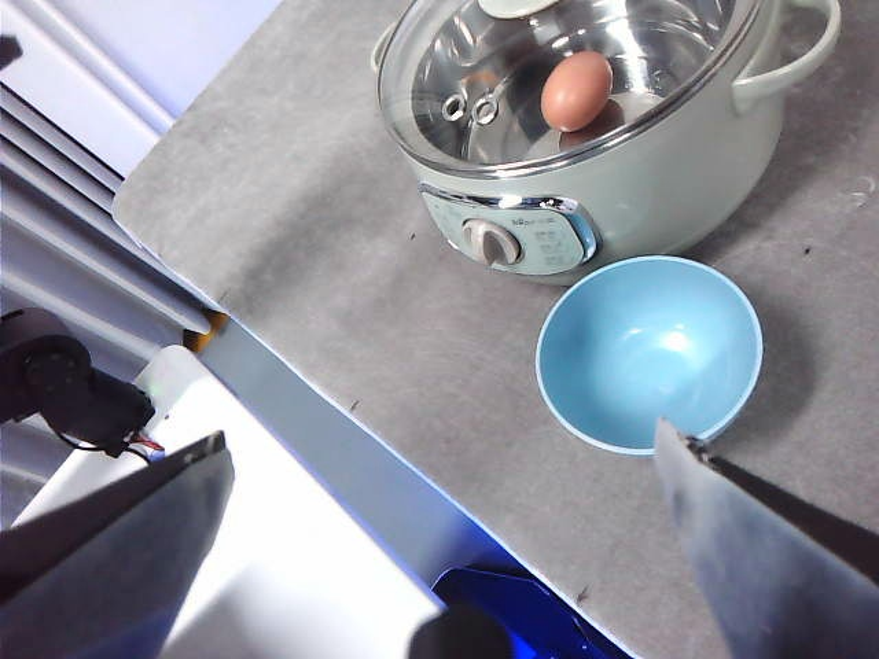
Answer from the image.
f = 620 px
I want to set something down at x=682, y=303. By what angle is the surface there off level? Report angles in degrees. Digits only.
61
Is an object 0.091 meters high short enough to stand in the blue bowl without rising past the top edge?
No
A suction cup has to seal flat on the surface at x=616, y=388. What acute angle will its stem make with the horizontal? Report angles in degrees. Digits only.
74
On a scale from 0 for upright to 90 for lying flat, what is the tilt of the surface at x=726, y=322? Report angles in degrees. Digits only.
26
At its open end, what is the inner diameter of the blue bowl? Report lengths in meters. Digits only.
0.112
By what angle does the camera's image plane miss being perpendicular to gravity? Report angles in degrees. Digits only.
39
